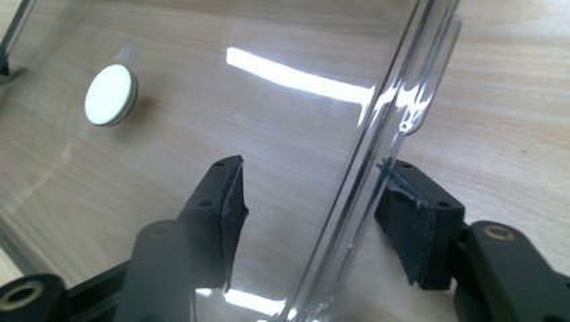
Relative to the camera, the spot at pixel 153,73 sits at a depth of 18.7cm.
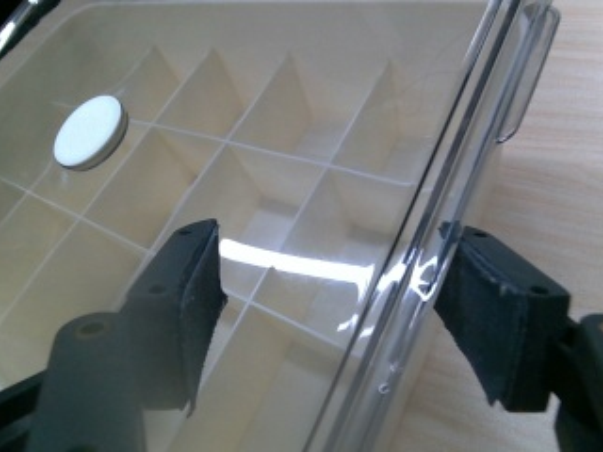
Relative to the camera, the spot at pixel 374,123 sits at a depth of 19.1cm.
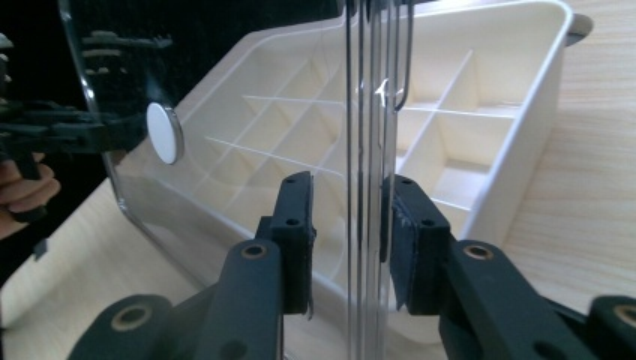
Relative to the camera, the spot at pixel 558,225 sits at a depth of 17.8cm.
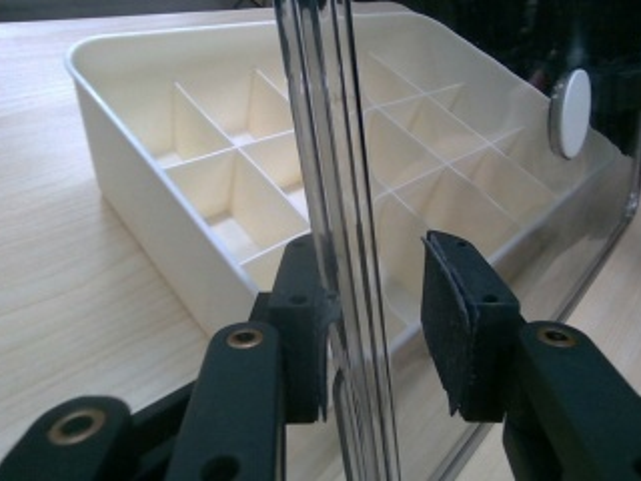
Relative to the camera, the spot at pixel 493,321 sits at a depth of 7.4cm.
